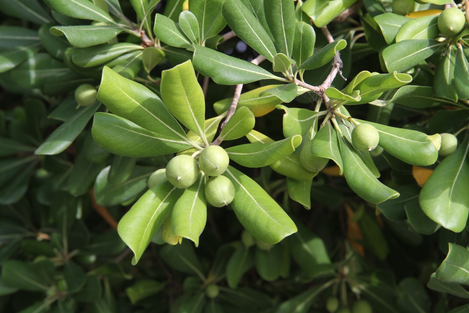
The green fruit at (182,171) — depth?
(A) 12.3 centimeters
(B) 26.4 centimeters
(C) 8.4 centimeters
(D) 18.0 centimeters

B

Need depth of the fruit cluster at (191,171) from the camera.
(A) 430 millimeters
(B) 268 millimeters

B

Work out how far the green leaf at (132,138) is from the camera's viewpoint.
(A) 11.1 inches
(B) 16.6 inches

A

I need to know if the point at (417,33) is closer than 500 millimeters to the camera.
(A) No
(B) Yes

B

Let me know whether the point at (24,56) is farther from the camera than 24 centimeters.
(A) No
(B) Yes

B

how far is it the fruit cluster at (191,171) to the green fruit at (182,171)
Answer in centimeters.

0.5 centimeters.

